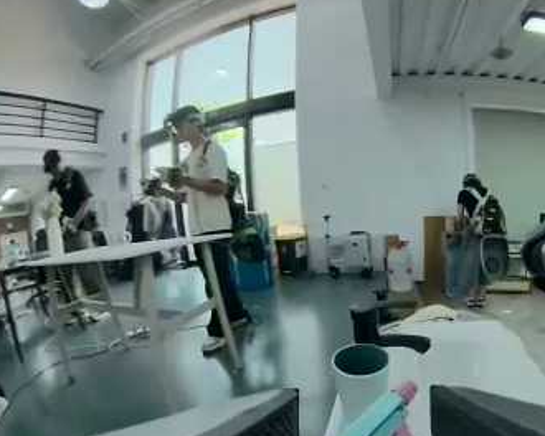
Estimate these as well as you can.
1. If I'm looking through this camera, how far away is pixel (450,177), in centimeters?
266.2
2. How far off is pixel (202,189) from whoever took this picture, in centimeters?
165.0
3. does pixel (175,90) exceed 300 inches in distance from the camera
no
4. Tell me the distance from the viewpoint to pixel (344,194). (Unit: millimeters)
3304
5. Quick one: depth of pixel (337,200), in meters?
3.346
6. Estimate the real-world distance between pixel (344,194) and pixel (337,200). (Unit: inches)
5.0
